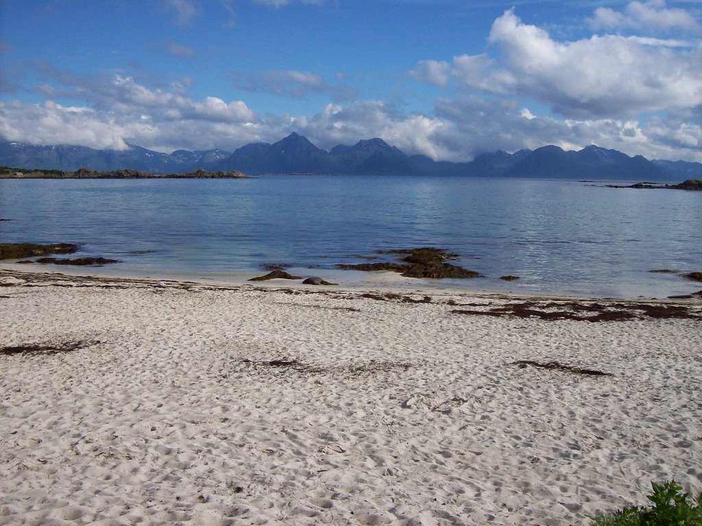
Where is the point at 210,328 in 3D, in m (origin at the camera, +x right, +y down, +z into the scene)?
(-4.57, 2.14, 16.56)

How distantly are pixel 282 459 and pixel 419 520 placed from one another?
256cm

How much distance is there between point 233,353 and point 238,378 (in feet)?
7.05

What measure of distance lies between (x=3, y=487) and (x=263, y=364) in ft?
22.0

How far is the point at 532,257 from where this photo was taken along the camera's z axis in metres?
38.8

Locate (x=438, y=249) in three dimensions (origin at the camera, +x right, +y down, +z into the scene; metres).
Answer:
(7.04, -1.05, 40.94)

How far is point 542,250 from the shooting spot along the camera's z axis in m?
42.3

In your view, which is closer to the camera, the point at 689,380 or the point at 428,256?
the point at 689,380

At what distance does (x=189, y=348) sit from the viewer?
14375mm

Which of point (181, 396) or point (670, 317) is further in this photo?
point (670, 317)

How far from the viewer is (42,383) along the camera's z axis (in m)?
11.3

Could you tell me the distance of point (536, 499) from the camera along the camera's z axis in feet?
23.5

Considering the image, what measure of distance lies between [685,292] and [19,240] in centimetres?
4987

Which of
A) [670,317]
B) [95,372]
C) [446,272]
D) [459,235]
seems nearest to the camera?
[95,372]

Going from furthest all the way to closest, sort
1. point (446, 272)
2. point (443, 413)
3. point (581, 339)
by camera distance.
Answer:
point (446, 272)
point (581, 339)
point (443, 413)

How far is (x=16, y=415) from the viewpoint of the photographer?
375 inches

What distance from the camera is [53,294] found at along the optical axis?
71.2ft

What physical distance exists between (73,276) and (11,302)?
359 inches

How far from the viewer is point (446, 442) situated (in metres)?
8.91

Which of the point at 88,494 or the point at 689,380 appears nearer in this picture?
the point at 88,494

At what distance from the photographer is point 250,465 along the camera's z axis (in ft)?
25.9

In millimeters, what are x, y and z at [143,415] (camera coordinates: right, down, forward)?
(-3961, 2907, 9711)

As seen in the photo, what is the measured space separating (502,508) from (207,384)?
7.09m
